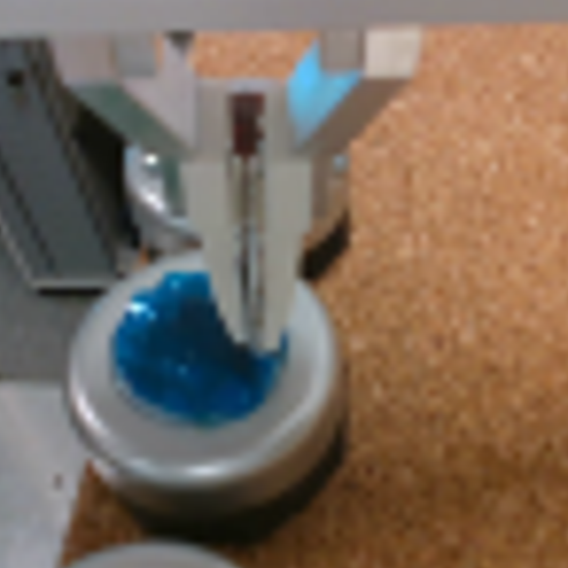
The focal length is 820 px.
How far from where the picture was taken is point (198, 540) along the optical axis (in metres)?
0.203

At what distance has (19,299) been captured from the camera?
202.9 cm

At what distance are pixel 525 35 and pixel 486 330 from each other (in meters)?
0.146

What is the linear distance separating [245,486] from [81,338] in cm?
5.5

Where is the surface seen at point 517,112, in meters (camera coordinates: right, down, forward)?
(0.085, -0.062, 0.300)

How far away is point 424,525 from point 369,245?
9.6cm

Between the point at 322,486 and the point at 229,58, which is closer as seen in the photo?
the point at 322,486

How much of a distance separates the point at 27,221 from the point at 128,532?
1.760 m

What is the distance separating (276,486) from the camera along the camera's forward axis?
0.191m

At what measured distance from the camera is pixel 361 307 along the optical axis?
0.824 ft

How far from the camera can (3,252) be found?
213.6 cm

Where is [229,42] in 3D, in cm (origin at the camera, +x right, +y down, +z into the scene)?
(-2.3, -10.1, 34.6)

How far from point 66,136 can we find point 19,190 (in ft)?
0.670

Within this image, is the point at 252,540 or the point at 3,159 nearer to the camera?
the point at 252,540

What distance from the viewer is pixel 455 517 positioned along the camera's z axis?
20.6 centimetres

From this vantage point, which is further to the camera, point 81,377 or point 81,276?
point 81,276

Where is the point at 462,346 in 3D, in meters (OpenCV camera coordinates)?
(0.052, 0.018, 0.239)

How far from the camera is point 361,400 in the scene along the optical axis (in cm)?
23.0

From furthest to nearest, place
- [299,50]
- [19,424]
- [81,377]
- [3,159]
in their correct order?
1. [3,159]
2. [19,424]
3. [299,50]
4. [81,377]

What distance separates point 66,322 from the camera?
1.963m

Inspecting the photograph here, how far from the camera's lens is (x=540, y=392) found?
0.742 feet

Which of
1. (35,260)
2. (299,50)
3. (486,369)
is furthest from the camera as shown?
(35,260)

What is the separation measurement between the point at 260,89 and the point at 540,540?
0.500 feet
